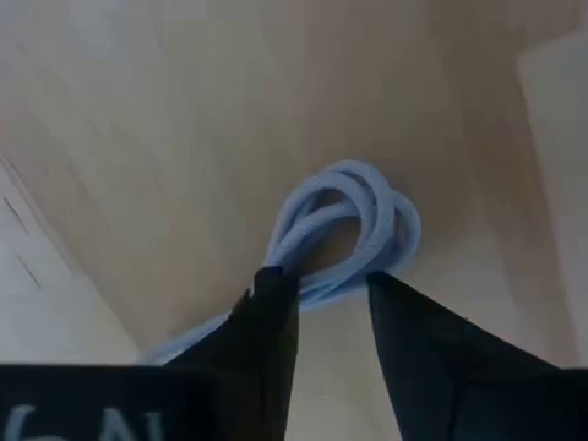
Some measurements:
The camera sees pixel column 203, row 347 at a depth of 65 mm.
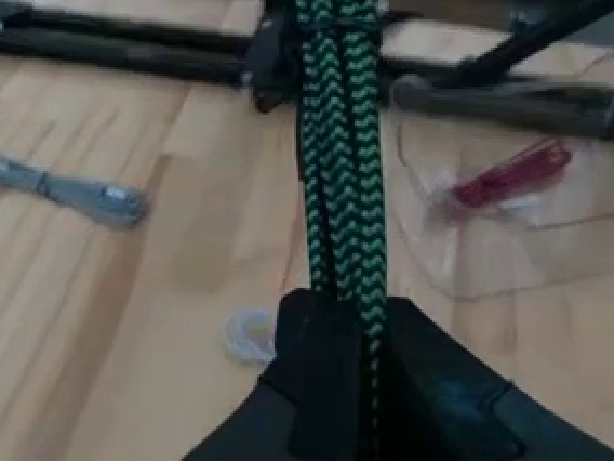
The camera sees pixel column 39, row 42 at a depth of 748 mm.
